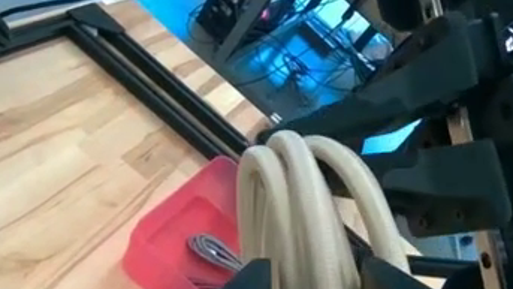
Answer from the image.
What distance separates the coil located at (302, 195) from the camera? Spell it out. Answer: Twelve centimetres.
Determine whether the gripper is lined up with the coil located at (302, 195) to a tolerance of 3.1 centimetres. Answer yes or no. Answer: Yes.
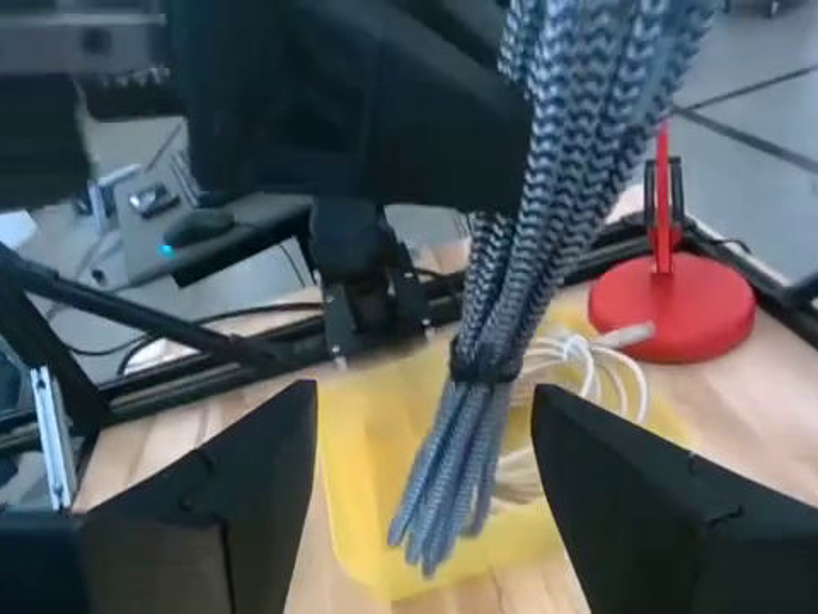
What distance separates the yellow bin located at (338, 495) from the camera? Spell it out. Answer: Fifty centimetres.
